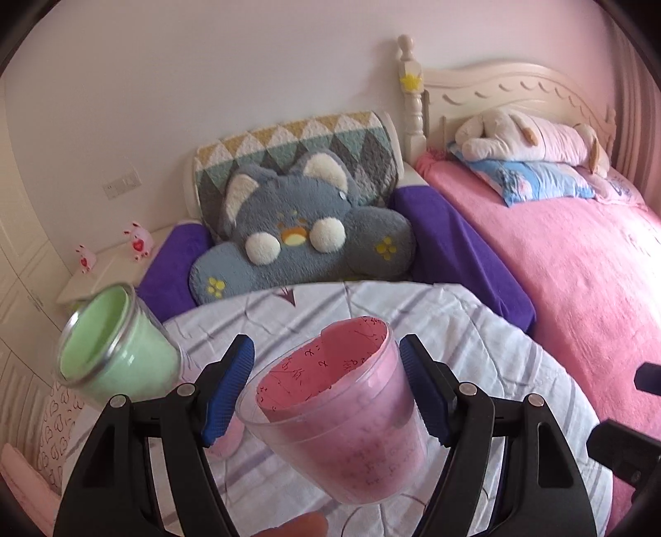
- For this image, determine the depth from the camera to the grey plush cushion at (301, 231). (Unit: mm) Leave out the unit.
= 676
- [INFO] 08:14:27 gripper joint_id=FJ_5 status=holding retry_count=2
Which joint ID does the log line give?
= The log line gives the joint ID as FJ_5.
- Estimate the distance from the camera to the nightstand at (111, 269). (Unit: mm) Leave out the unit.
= 898
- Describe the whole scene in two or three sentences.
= A black gripper holds a pink translucent container above a surface covered with a white patterned cloth, with a green container to the left. Behind it, a grey plush cushion with ears rests on a seat with purple sides. To the right is a bed with a pink cover, a cream headboard and a plush toy lying on a blue pillow.
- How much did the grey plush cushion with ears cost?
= The photo can't tell us what the cushion cost.
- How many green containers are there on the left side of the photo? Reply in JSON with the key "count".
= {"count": 1}
